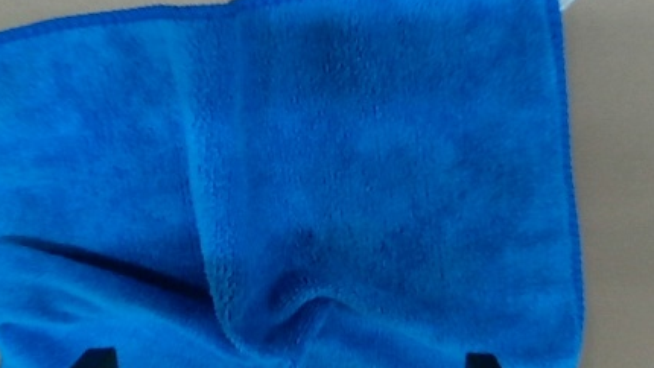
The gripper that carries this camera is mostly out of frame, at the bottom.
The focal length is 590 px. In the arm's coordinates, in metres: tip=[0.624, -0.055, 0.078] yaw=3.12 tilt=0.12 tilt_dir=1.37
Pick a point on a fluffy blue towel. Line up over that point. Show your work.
Fluffy blue towel: pixel (295, 198)
Where the gripper would land: (311, 251)
Offset right in the picture: about -0.005 m
Offset up in the picture: about 0.023 m
Picture right, in the arm's axes = (cos(yaw), sin(yaw)) = (cos(3.12), sin(3.12)) = (-1.000, 0.022)
Picture up, in the arm's axes = (-sin(yaw), cos(yaw)) = (-0.022, -1.000)
Move = offset right * picture right + offset up * picture up = -0.005 * (-1.000, 0.022) + 0.023 * (-0.022, -1.000) = (0.004, -0.023) m
Goal = tip + move = (0.624, -0.055) + (0.004, -0.023) = (0.628, -0.078) m
Distance to move = sqrt(0.004^2 + (-0.023)^2) = 0.023 m
Lined up to begin with (within 0.02 m)? 0.023 >= 0.02, so no
